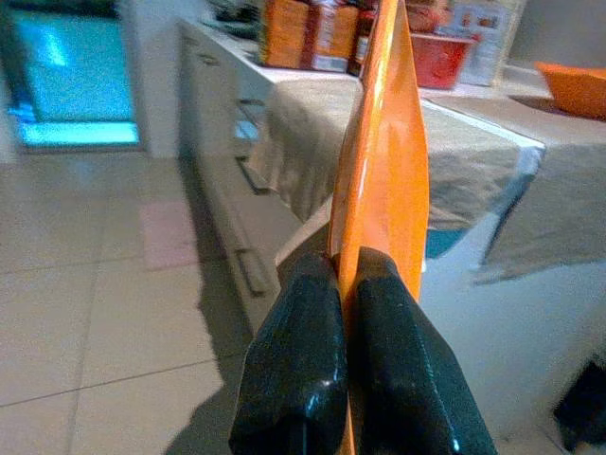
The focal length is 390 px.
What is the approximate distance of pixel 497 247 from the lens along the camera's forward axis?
1.635ft

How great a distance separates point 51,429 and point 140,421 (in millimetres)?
175

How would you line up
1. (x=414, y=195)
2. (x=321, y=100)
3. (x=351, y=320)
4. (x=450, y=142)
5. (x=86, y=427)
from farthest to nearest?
(x=86, y=427) → (x=321, y=100) → (x=450, y=142) → (x=414, y=195) → (x=351, y=320)

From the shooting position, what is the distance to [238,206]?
98.2cm

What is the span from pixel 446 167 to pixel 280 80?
0.346 m

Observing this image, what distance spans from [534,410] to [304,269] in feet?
3.411

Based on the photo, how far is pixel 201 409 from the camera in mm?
871

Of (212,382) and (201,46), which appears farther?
(201,46)

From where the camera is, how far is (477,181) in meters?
0.396

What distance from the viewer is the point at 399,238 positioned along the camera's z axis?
7.72 inches

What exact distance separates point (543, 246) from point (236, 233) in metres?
0.756

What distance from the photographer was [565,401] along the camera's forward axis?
0.939 m

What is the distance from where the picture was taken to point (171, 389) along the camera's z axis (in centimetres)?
90.4

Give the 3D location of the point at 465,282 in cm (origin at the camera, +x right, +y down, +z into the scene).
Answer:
(21.6, 7.4, 51.7)

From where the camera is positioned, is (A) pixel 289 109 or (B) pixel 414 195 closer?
(B) pixel 414 195

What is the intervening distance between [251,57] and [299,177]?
0.452 meters

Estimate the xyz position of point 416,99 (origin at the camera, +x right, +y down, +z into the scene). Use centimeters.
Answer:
(5.2, -6.0, 18.1)

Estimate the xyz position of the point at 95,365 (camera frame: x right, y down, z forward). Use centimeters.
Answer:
(-51.2, 33.8, 93.1)

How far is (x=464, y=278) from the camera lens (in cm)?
51.2

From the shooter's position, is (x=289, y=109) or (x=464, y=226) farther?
(x=289, y=109)

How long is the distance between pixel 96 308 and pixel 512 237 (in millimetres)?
1056

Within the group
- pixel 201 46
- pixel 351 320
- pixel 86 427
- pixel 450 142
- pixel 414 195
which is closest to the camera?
pixel 351 320

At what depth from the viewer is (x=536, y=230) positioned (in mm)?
499
